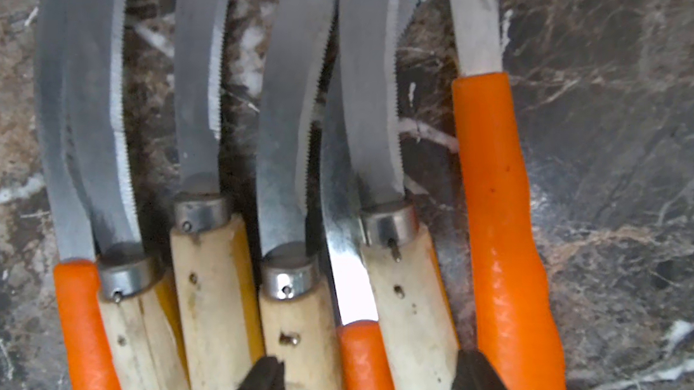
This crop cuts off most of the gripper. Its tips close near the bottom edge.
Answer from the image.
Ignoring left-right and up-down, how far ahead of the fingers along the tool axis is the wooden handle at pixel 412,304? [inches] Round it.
About 1 in
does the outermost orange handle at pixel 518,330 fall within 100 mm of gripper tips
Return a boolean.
True
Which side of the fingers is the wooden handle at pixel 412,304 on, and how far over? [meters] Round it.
0.01 m to the right
